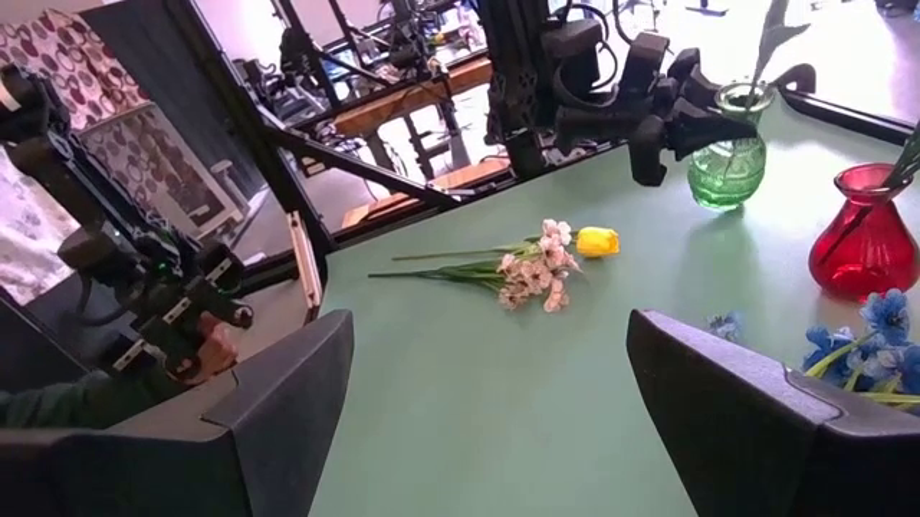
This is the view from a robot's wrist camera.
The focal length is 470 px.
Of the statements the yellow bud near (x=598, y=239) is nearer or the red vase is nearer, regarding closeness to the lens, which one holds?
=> the red vase is nearer
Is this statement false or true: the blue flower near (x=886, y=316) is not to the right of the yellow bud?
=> false
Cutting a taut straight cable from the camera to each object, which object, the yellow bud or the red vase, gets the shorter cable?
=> the red vase
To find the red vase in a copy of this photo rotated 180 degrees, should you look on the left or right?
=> left
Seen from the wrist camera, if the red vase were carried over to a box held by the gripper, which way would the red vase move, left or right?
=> left
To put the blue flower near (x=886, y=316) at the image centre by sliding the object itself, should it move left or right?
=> left
